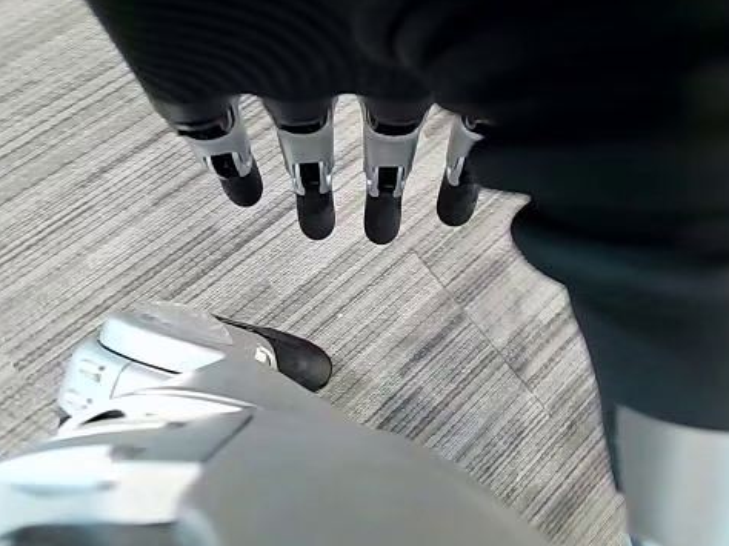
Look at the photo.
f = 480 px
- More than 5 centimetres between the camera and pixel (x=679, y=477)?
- yes
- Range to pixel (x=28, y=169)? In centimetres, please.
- approximately 53.2 centimetres
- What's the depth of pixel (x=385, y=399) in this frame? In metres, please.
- approximately 0.558 metres
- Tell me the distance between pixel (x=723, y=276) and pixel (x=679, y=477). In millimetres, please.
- approximately 51 millimetres
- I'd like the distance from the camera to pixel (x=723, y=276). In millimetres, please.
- approximately 59 millimetres
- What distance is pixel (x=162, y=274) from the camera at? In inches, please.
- approximately 21.2 inches
